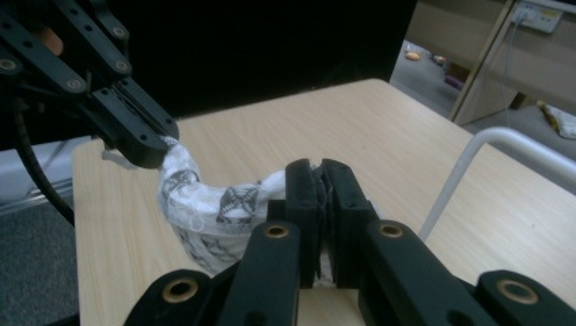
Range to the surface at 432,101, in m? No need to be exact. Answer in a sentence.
The estimated depth of the surface at 432,101 from the camera is 1.9 metres.

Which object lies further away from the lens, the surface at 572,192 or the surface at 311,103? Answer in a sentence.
Of the surface at 572,192 and the surface at 311,103, the camera is farther from the surface at 572,192.

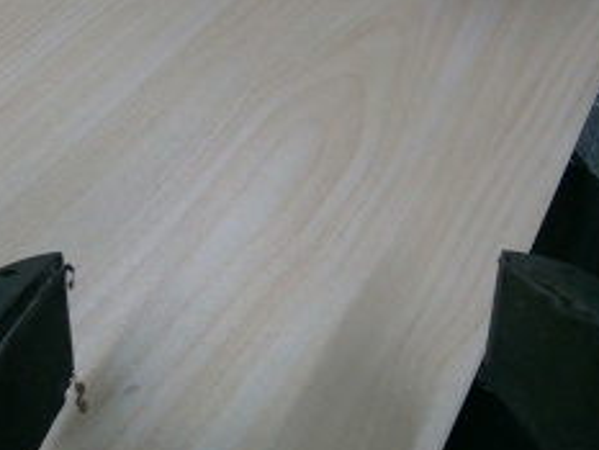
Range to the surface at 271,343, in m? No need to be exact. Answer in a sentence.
The estimated depth of the surface at 271,343 from the camera is 0.1 metres.

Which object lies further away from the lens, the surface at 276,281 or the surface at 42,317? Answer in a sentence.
Of the surface at 276,281 and the surface at 42,317, the camera is farther from the surface at 276,281.

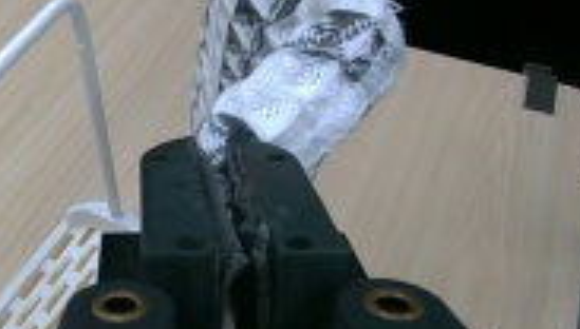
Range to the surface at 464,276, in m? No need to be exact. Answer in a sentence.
The estimated depth of the surface at 464,276 from the camera is 0.4 metres.

